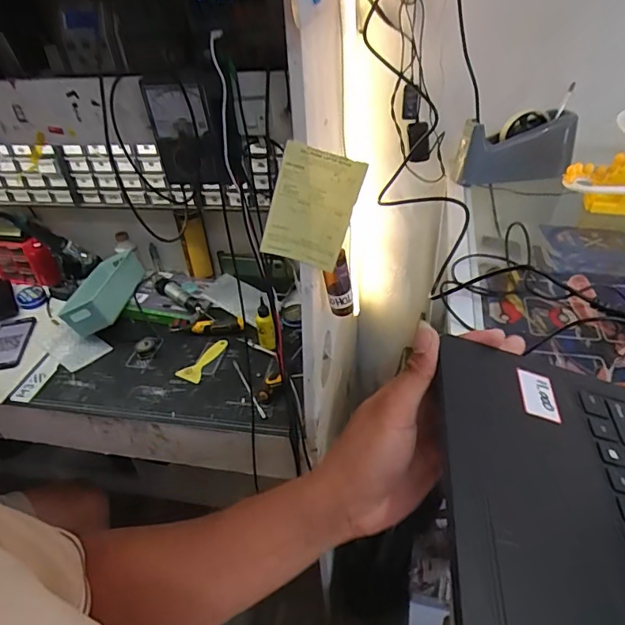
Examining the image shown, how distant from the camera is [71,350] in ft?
3.144

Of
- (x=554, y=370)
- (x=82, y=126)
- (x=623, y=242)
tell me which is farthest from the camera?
(x=623, y=242)

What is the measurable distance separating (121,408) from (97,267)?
0.391 meters

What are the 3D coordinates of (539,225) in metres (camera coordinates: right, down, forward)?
(0.444, -0.170, 0.945)

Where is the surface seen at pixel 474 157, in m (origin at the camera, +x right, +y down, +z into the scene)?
(0.278, -0.267, 0.829)

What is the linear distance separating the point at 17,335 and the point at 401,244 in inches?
33.23

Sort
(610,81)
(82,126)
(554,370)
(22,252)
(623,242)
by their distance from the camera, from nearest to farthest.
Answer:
(554,370) < (82,126) < (610,81) < (623,242) < (22,252)

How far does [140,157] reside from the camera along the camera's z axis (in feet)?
2.845

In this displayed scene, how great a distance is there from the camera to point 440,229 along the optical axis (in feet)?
3.433

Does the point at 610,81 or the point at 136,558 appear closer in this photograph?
the point at 136,558

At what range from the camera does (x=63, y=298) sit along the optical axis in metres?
1.083

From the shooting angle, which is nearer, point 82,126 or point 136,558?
point 136,558

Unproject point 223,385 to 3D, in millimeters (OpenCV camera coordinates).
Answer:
(-167, 138, 907)

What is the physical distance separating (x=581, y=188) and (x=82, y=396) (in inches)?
35.60

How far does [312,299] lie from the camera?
68.9cm

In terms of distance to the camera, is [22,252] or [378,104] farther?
[22,252]

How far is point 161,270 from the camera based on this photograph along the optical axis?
3.778ft

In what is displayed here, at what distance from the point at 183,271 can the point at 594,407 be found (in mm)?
978

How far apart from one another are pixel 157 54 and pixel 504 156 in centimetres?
58.6

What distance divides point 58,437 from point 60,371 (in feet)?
0.405

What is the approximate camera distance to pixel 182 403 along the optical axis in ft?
2.853

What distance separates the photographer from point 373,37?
0.832 metres

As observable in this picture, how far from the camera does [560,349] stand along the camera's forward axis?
1.714 feet
